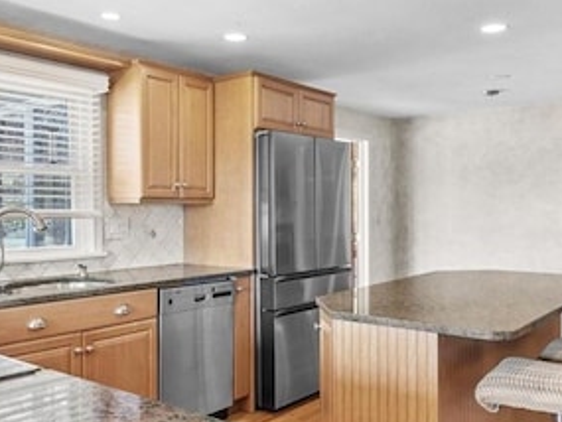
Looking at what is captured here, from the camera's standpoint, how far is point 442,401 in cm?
206

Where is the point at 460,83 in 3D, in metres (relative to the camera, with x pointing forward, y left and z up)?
(4.77, -1.38, 0.97)

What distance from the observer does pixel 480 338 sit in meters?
1.87

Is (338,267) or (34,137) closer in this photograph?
(34,137)

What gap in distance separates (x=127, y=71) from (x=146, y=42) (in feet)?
0.87

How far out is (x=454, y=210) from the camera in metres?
6.19

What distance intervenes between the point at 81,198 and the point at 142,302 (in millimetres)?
926

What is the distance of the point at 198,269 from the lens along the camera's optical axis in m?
3.95

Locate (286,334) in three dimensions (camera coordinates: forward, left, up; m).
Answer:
(3.92, -0.04, -0.80)

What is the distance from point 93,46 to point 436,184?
12.7 ft

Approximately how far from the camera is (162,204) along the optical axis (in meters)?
4.09

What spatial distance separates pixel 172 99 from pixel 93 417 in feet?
9.84

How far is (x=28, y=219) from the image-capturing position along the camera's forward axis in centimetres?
342

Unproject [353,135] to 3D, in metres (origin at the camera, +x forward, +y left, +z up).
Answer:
(5.94, -0.70, 0.72)

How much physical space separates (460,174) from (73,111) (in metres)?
3.89

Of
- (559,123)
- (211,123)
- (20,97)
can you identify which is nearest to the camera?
(20,97)

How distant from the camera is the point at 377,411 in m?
2.20

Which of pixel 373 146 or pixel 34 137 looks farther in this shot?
pixel 373 146

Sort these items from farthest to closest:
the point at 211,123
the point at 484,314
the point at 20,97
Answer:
the point at 211,123 > the point at 20,97 > the point at 484,314

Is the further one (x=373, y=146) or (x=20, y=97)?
(x=373, y=146)

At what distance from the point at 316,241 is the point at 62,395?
120 inches

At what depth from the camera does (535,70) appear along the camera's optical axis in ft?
14.1

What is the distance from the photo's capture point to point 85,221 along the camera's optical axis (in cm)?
378
